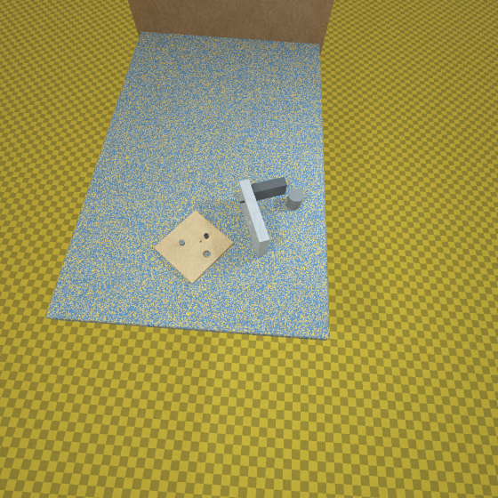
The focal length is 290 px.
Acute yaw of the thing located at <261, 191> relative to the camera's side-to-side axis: 16 deg
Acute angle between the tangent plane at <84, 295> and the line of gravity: 90 deg
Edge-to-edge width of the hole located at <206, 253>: 0.017 meters
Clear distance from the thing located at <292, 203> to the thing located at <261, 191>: 0.015 meters
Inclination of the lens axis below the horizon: 67 deg
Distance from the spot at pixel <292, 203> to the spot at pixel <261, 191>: 0.075 meters
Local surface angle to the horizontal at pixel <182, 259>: 0 deg
